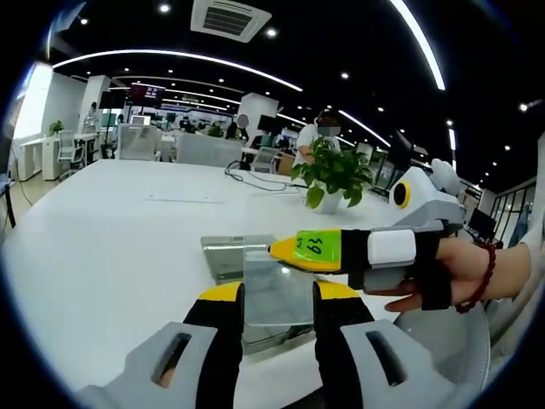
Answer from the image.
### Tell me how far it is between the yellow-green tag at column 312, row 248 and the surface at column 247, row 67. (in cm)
Roughly 444.7 cm.

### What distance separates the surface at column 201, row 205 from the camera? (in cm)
Its depth is about 53.2 cm.

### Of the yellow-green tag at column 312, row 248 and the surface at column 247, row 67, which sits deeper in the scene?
The surface at column 247, row 67 is further.

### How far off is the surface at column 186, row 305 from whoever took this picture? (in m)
0.203 m from the camera.

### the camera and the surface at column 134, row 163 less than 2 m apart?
Yes

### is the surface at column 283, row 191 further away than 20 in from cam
Yes

